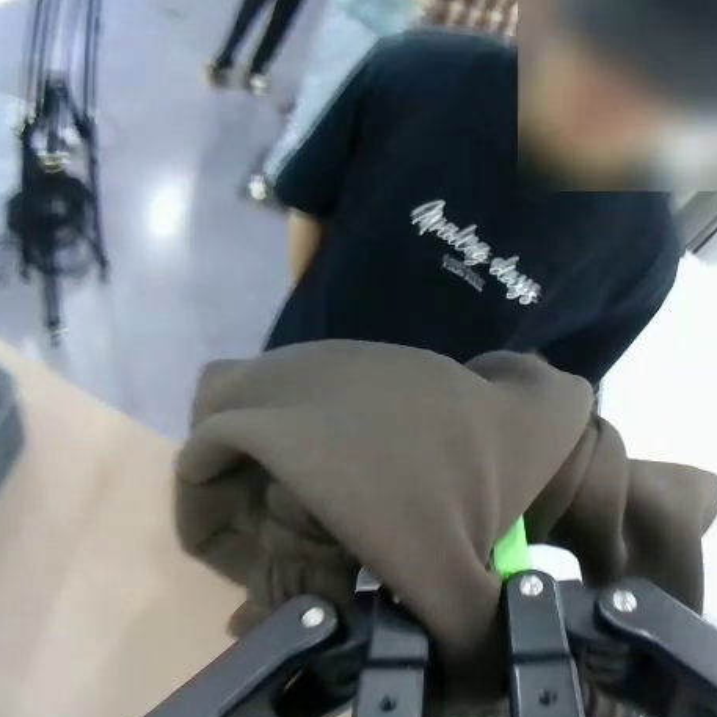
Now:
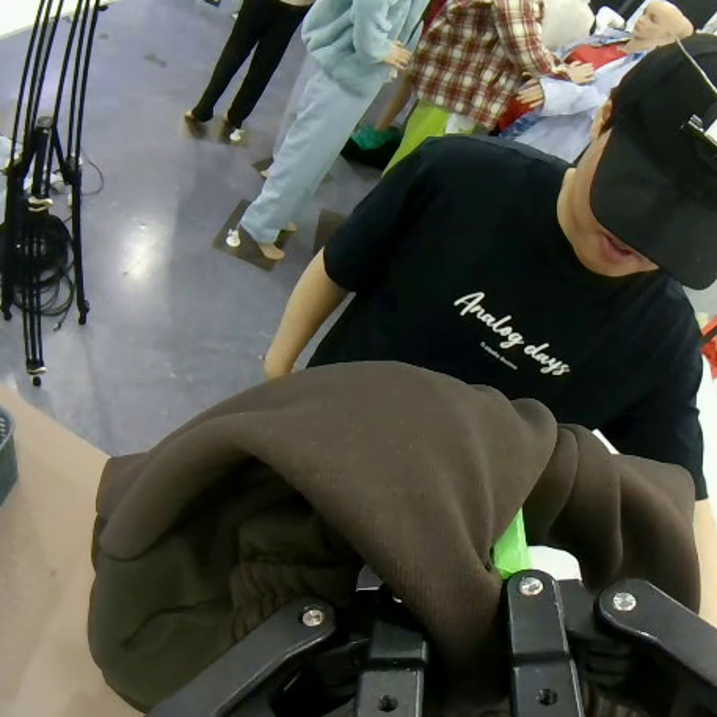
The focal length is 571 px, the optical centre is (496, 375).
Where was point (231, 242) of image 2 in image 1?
[254, 190]
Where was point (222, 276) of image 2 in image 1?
[244, 226]
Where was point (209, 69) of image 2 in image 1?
[230, 16]
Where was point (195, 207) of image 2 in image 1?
[216, 158]
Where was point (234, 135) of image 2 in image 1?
[255, 81]
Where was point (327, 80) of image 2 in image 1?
[349, 19]
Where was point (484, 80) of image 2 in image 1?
[512, 15]
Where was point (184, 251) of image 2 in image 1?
[206, 202]
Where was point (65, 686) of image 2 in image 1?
[79, 655]
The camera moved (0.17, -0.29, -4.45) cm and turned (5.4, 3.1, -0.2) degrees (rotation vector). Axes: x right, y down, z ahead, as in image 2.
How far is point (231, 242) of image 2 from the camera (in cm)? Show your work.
Match in image 1: (254, 190)
Lens distortion: too large to triangulate
Depth by eye: about 217.9 cm
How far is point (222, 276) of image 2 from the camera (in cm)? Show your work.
Match in image 1: (244, 226)
Lens distortion: too large to triangulate
Depth by eye: about 207.2 cm
